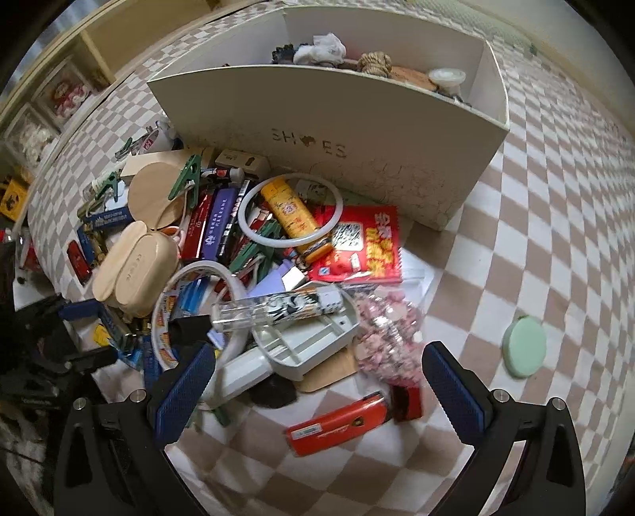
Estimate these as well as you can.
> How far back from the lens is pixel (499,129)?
Maybe 8.1 cm.
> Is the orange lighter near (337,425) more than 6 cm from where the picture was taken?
yes
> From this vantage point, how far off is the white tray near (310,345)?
Close to 13.2 cm.
